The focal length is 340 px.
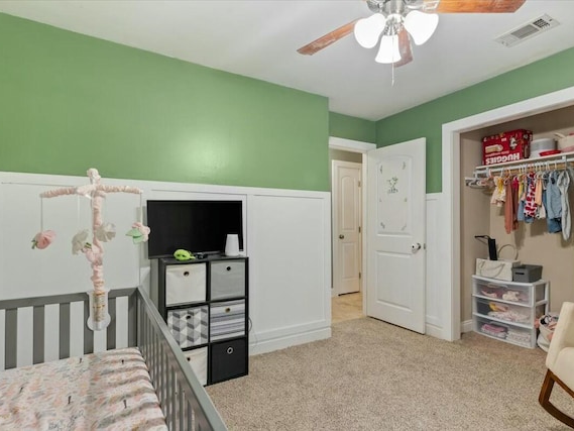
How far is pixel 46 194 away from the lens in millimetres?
1684

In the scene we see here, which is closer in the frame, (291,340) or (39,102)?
(39,102)

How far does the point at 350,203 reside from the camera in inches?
205

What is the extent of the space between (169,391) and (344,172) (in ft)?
14.2

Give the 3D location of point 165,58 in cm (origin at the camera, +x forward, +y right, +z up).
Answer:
(255, -91, 118)

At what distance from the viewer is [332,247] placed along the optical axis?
16.4ft

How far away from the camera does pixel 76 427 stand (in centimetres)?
113

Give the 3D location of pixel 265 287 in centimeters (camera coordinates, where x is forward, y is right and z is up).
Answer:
(294, -18, -63)

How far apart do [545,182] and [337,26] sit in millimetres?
2222

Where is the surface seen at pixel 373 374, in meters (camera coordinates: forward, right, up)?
(2.44, 0.63, -1.16)

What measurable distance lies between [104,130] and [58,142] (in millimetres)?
284

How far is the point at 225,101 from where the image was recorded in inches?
110

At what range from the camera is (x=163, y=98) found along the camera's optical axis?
8.34 ft

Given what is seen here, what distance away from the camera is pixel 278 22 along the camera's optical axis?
208 cm

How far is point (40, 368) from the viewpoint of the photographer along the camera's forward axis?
156 cm

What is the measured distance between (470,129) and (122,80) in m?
2.93

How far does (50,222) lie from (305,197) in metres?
1.96

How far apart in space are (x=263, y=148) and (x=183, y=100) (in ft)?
2.49

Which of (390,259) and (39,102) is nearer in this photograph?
(39,102)

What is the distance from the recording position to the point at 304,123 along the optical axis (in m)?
3.20

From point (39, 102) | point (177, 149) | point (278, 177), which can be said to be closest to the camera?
point (39, 102)

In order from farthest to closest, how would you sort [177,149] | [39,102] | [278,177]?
1. [278,177]
2. [177,149]
3. [39,102]

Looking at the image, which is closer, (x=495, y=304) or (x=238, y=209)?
(x=238, y=209)
